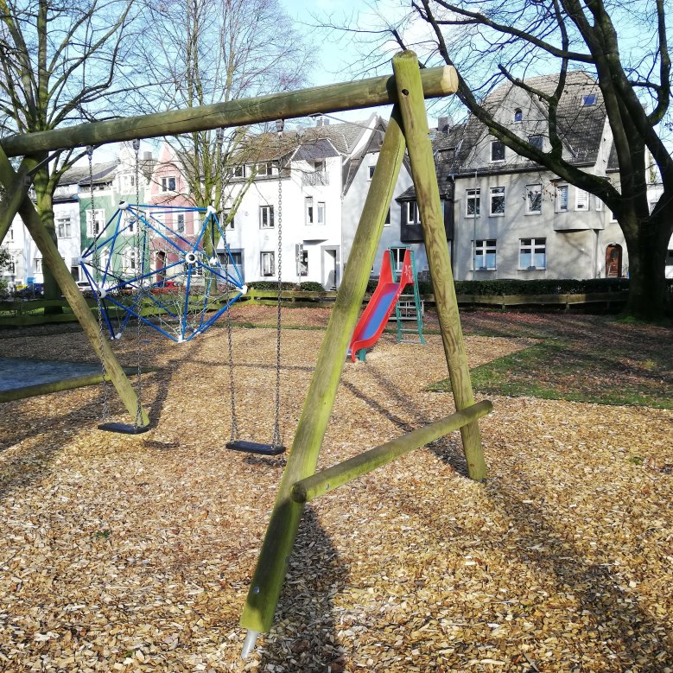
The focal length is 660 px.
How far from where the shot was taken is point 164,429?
662 cm

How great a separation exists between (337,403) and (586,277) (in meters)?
30.4

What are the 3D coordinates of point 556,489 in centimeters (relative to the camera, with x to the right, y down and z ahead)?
(159, 110, 475)

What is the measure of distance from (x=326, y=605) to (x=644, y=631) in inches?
56.4

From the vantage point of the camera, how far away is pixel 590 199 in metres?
34.1

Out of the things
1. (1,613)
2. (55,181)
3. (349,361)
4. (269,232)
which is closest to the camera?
(1,613)

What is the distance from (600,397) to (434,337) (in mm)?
7699

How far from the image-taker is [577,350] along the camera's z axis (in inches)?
499

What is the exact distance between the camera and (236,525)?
13.9ft

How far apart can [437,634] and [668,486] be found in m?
2.72

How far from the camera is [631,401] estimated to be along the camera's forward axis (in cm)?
773

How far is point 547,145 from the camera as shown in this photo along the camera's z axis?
37.2 m

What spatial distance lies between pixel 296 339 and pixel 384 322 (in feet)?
15.5

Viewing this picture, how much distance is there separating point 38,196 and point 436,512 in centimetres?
1699

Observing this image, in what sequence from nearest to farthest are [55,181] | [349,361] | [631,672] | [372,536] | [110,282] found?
[631,672], [372,536], [110,282], [349,361], [55,181]

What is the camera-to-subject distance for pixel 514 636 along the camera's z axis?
2.87 metres

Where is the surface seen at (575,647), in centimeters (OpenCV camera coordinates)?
(101, 131, 279)

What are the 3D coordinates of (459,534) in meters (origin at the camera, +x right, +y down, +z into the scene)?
(0.74, 1.19, 3.98)

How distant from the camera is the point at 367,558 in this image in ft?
12.1

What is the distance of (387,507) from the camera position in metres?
4.48

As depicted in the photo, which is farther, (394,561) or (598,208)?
(598,208)

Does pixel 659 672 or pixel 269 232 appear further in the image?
pixel 269 232

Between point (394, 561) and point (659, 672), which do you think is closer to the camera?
point (659, 672)
